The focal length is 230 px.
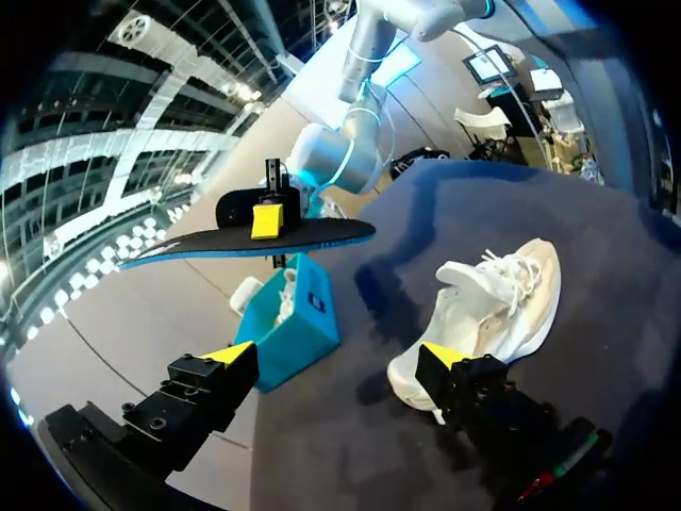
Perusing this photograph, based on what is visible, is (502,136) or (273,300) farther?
(502,136)

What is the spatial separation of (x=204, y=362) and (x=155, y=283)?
226.3cm

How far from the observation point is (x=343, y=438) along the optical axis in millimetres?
299

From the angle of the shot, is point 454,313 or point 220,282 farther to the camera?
point 220,282

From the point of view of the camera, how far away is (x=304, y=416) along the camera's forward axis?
39.3 cm

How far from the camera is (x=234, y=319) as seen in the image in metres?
2.273

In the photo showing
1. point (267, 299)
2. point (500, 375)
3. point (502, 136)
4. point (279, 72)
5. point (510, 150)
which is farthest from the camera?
point (279, 72)

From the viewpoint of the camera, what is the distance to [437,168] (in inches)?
29.50

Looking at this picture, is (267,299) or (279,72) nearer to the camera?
(267,299)

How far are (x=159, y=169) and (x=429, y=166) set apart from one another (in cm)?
714.1

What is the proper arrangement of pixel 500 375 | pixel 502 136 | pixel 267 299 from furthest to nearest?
1. pixel 502 136
2. pixel 267 299
3. pixel 500 375

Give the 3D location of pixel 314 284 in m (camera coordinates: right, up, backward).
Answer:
(-0.068, -0.067, -0.637)

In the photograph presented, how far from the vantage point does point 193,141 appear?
481.7cm

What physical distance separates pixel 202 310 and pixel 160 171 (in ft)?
18.803

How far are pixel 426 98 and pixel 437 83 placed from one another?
10.42 inches

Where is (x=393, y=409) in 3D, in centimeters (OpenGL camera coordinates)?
(8.4, -22.8, -28.6)

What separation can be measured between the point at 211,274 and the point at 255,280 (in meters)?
0.561

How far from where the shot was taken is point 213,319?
200.0 centimetres

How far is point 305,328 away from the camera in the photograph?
1.528 feet

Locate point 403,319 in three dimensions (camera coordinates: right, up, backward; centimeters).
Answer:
(12.6, -11.3, -41.2)

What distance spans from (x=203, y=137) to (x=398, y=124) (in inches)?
239.08

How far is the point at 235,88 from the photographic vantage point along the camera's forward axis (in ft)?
14.755

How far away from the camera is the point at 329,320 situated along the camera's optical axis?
1.785 ft
